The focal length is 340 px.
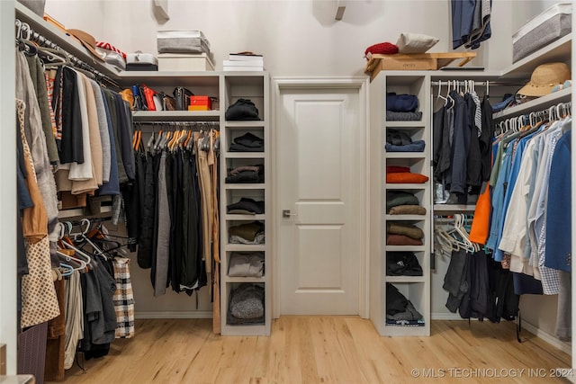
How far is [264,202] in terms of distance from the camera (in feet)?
8.43

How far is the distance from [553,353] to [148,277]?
302 centimetres

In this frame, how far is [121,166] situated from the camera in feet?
6.87

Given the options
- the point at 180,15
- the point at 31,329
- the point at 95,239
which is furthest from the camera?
the point at 180,15

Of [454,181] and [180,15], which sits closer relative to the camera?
[454,181]

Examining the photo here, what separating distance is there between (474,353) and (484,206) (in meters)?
0.99

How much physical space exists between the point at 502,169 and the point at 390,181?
28.1 inches

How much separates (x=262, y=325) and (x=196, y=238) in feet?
2.68

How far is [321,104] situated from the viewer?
2900 millimetres

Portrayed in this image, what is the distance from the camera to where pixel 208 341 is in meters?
2.43

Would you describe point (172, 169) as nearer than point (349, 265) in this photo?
Yes

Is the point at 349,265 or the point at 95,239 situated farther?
the point at 349,265

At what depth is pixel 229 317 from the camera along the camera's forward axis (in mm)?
2561

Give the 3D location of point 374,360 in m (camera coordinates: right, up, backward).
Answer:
(0.56, -1.08, -2.16)

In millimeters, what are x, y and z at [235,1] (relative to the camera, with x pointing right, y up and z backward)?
(-440, 1593, -2816)

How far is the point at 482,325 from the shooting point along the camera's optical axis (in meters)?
2.69

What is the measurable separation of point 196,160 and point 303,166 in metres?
0.92

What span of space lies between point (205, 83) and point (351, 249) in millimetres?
1847

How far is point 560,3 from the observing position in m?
2.16

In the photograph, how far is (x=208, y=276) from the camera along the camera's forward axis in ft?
9.00

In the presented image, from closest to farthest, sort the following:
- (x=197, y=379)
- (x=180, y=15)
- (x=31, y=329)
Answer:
(x=31, y=329) < (x=197, y=379) < (x=180, y=15)

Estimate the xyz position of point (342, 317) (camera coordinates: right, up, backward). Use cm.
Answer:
(46, -107, -288)

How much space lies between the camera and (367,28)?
2.83 meters
